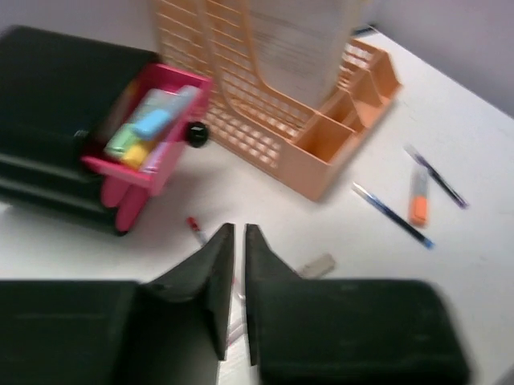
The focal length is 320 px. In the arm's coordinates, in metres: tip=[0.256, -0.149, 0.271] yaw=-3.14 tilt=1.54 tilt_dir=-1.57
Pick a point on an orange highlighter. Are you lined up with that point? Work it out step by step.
Orange highlighter: pixel (418, 216)
Going straight down, the gripper lands at: (232, 350)
Error right in the image ≈ 0.266 m
Error up in the image ≈ 0.182 m
Image right, in the arm's axes = (cos(yaw), sin(yaw)) = (cos(-3.14), sin(-3.14)) = (-1.000, -0.002)
Image up, in the arm's axes = (-sin(yaw), cos(yaw)) = (0.002, -1.000)
Move = error right × image right + error up × image up = 0.266 × (-1.000, -0.002) + 0.182 × (0.002, -1.000) = (-0.266, -0.183) m
Goal = tip + move = (0.256, -0.149) + (-0.266, -0.183) = (-0.010, -0.332) m
Length of the move = √((-0.266)² + (-0.183)²) = 0.323 m
Lined up (within 0.02 m)? 0.323 ≥ 0.02, so no
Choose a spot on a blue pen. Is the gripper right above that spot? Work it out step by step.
Blue pen: pixel (370, 198)
Going straight down, the gripper lands at: (232, 350)
Error right in the image ≈ 0.207 m
Error up in the image ≈ 0.222 m
Image right, in the arm's axes = (cos(yaw), sin(yaw)) = (cos(-3.14), sin(-3.14)) = (-1.000, -0.002)
Image up, in the arm's axes = (-sin(yaw), cos(yaw)) = (0.002, -1.000)
Move = error right × image right + error up × image up = 0.207 × (-1.000, -0.002) + 0.222 × (0.002, -1.000) = (-0.207, -0.222) m
Goal = tip + move = (0.256, -0.149) + (-0.207, -0.222) = (0.049, -0.371) m
Length of the move = √((-0.207)² + (-0.222)²) = 0.304 m
Lined up (within 0.02 m)? 0.304 ≥ 0.02, so no
